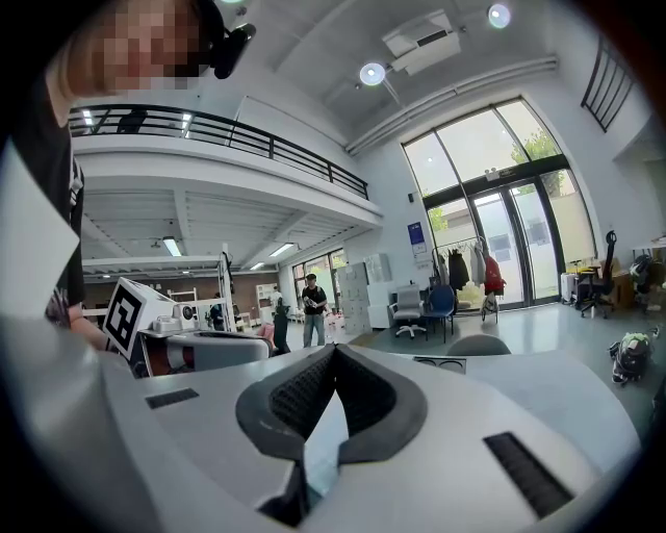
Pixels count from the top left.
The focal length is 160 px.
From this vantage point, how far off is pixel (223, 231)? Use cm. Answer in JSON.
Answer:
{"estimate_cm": 292.2}
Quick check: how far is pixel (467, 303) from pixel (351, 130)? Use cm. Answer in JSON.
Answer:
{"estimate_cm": 549.5}
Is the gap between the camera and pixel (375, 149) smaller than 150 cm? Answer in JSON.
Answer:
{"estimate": false}
